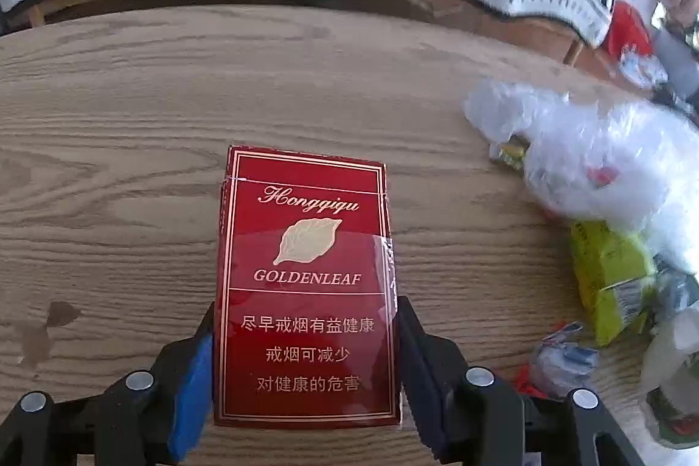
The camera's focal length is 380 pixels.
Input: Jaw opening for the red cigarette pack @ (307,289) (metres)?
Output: 0.058
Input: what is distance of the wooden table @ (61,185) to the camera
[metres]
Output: 0.194
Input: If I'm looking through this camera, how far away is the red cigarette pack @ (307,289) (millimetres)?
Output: 116
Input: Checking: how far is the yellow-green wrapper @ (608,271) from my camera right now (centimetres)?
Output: 14.9
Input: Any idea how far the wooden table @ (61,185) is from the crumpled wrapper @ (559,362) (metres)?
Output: 0.285
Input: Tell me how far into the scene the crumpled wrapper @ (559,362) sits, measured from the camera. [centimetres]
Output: 13.0
